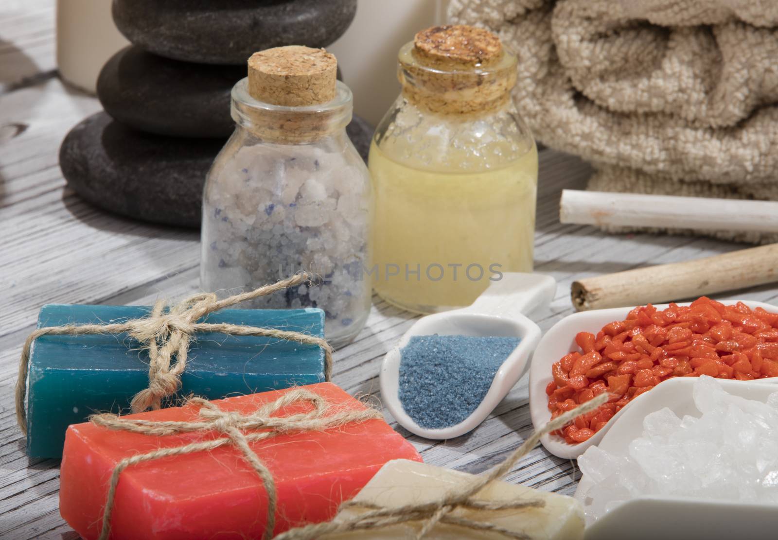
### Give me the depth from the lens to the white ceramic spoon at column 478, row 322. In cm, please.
40.5 cm

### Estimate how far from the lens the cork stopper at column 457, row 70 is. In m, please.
0.405 m

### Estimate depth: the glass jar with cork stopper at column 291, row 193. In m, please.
0.389 m

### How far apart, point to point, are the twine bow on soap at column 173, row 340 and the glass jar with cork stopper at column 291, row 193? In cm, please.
5.7 cm

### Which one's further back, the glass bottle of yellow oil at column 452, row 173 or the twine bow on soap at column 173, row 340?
the glass bottle of yellow oil

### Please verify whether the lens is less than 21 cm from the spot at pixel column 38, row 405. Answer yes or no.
no

